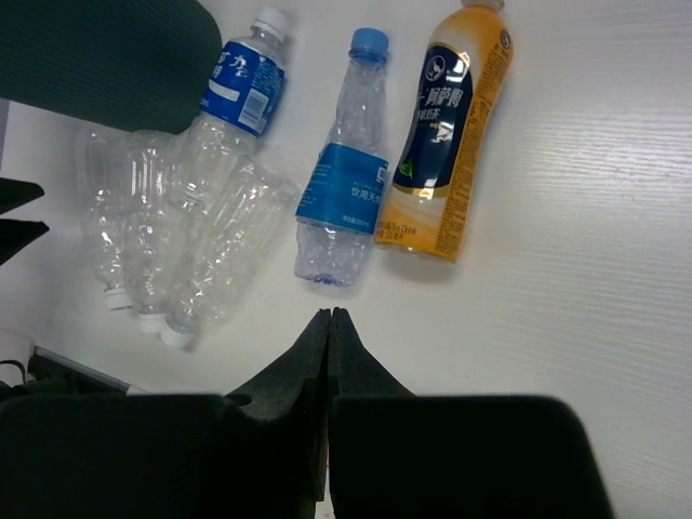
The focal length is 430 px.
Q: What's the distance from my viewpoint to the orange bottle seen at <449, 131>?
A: roughly 29.3 centimeters
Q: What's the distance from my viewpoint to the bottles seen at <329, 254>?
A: roughly 36.0 centimeters
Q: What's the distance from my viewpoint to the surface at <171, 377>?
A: roughly 48.2 centimeters
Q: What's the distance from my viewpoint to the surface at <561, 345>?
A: roughly 31.0 centimeters
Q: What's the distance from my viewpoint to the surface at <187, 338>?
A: roughly 44.6 centimeters
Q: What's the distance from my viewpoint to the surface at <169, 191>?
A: roughly 45.8 centimeters
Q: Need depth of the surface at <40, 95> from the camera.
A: roughly 36.1 centimeters
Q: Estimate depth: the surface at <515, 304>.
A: roughly 32.5 centimeters
